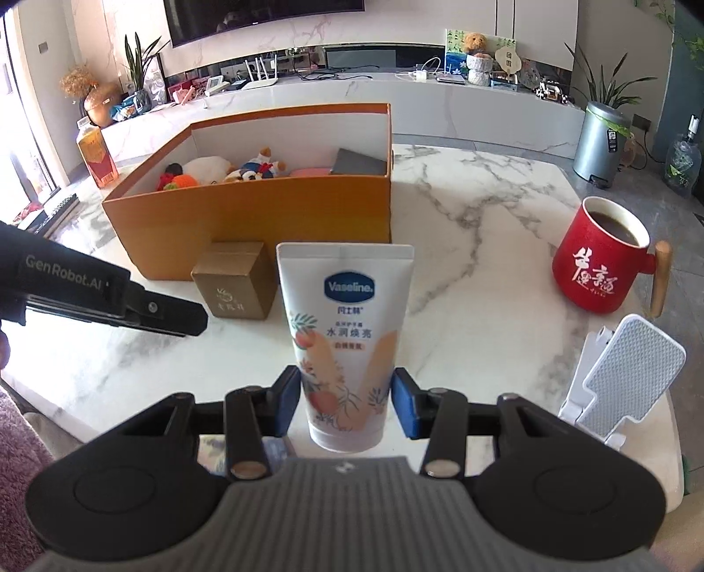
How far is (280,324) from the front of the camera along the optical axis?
29.3cm

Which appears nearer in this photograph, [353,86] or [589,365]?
[589,365]

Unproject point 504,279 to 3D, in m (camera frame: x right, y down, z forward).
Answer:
(0.161, -0.017, 0.310)

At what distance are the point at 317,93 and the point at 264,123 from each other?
136.3cm

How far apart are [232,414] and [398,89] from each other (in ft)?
5.65

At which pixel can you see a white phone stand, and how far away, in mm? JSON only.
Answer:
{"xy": [624, 374], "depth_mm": 160}

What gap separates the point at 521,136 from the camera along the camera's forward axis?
1.43 metres

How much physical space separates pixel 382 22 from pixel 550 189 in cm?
157.6

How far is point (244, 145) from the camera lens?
423mm

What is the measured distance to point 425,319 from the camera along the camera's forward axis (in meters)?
0.28

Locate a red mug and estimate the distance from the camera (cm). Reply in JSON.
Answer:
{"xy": [605, 260], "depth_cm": 22.3}

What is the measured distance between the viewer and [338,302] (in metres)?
0.11

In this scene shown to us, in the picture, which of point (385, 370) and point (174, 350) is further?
point (174, 350)

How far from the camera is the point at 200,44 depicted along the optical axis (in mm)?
1471

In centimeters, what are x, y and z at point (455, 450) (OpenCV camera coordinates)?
(2.4, 3.4, 6.4)

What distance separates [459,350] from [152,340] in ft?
0.95

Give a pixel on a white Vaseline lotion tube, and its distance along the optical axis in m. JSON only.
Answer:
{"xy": [346, 325], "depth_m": 0.116}

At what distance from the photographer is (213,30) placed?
4.403 ft

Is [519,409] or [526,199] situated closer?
[519,409]

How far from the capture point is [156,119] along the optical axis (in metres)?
1.68
